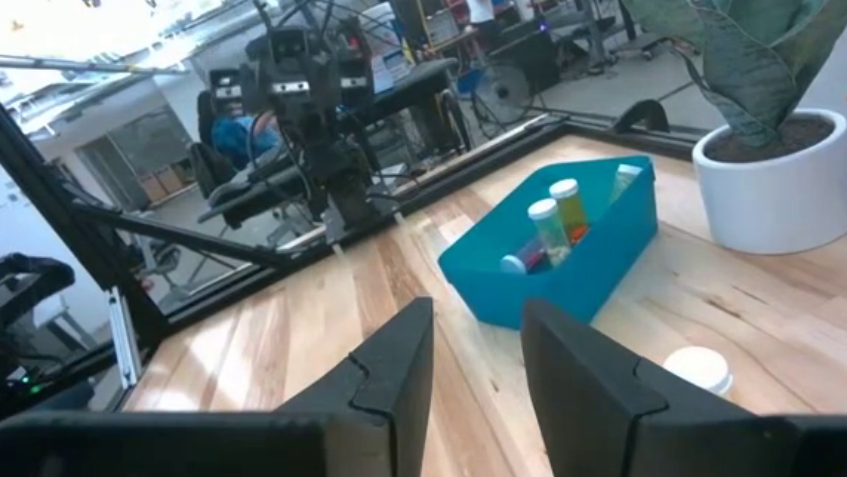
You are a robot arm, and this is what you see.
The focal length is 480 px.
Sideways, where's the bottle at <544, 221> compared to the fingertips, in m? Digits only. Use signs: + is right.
0.082
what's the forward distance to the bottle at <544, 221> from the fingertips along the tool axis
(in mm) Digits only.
284
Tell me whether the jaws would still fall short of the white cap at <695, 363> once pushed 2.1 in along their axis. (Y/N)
Y.
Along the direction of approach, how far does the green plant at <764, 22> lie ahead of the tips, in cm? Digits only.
22.7
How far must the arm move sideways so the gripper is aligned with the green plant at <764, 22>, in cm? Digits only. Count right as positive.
19.6
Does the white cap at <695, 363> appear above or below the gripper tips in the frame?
Below.
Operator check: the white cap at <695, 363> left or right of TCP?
right
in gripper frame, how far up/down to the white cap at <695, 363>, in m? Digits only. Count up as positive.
-0.081
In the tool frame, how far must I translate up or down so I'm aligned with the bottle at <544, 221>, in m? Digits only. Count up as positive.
-0.077
